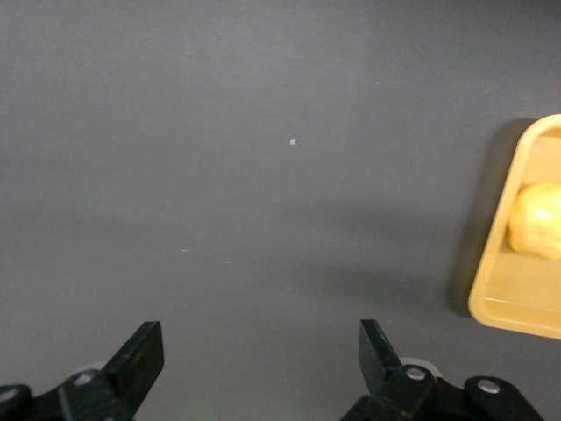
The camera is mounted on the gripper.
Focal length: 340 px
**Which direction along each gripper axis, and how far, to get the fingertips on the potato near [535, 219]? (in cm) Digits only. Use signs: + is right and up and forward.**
[+29.1, +3.7, +21.6]

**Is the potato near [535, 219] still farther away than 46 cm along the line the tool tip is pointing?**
No

